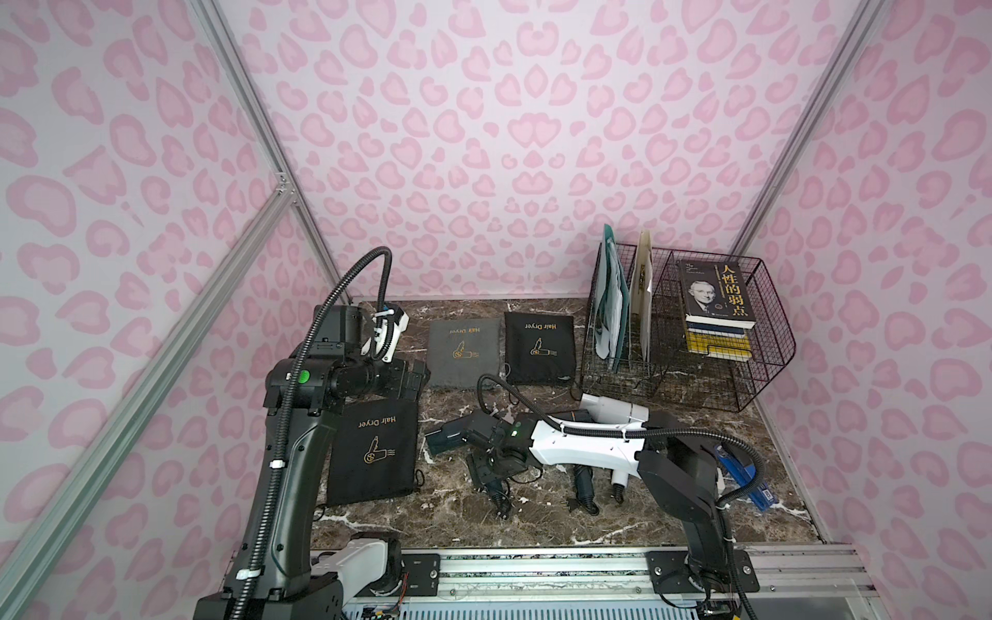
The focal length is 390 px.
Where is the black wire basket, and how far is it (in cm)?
(724, 313), 88.3 cm
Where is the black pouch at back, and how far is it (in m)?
(539, 347), 1.105 m
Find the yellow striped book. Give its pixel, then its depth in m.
(699, 336), 0.984 m
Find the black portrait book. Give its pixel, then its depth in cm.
(715, 293), 93.3 cm
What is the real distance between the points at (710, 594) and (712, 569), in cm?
8.4
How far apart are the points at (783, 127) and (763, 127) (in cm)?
4.2
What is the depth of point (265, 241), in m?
0.950
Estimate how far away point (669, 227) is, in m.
1.085
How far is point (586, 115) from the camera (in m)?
0.871
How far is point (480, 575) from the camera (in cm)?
76.4
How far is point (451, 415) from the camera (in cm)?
97.9
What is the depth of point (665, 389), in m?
1.017
